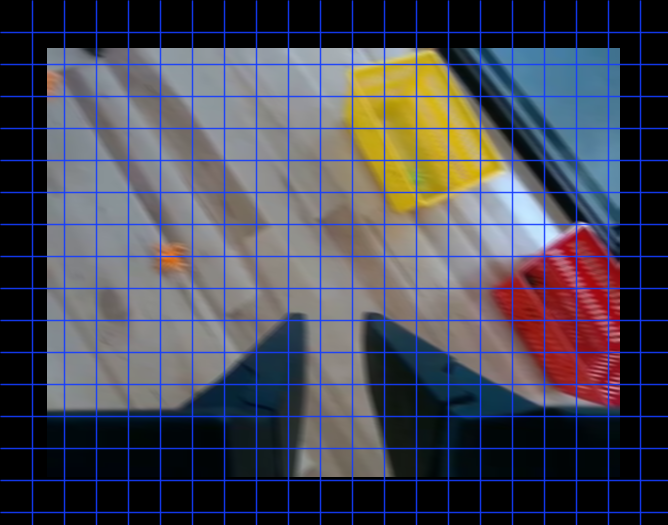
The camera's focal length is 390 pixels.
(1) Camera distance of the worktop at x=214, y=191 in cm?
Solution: 35.7
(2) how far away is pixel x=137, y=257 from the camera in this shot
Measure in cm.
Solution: 31.9
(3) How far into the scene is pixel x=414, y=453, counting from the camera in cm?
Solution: 7.3
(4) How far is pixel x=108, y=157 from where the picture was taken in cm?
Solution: 33.4
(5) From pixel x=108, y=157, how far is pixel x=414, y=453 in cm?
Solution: 36.5
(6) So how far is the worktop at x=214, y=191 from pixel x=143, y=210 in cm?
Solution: 6.6
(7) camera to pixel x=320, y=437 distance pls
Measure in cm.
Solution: 32.7
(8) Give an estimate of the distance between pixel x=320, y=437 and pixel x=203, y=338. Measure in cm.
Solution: 13.0
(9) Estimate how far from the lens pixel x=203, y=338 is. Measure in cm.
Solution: 31.9
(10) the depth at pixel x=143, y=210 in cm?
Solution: 33.1
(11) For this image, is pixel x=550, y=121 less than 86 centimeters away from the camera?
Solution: No.
